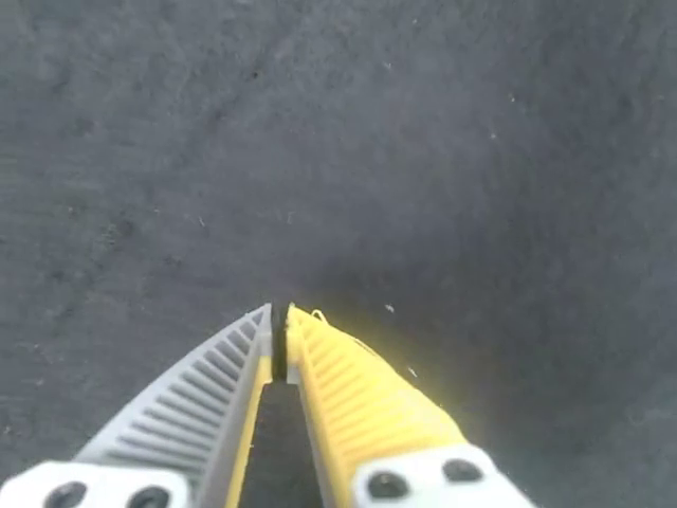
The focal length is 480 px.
I need to know if the spot at (382, 456) is closer than 200 mm to the camera.
A: No
B: Yes
B
how far apart the spot at (25, 18) and the spot at (254, 109)
A: 108 mm
B: 193 mm
C: 60 mm
C
Which one's further back, the spot at (254, 109) or the spot at (99, 487)?
A: the spot at (99, 487)
B: the spot at (254, 109)
B
Next: the spot at (25, 18) or the spot at (488, 483), which is closer to the camera?
A: the spot at (25, 18)
B: the spot at (488, 483)
B
From where this photo was taken, how far away is the spot at (212, 85)?
A: 128 mm
B: 207 mm
A
